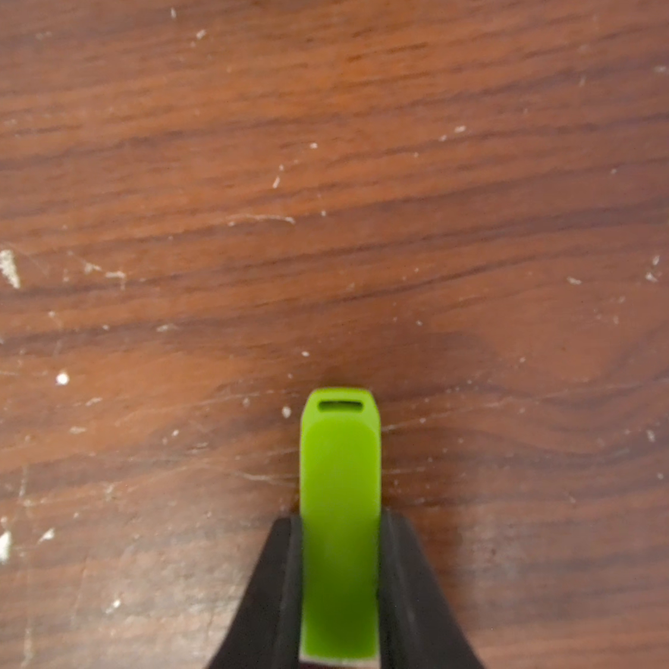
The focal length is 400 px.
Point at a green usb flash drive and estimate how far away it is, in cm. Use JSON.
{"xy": [338, 417], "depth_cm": 8.7}
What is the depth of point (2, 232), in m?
0.108
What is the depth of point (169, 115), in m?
0.106
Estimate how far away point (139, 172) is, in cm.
10.6
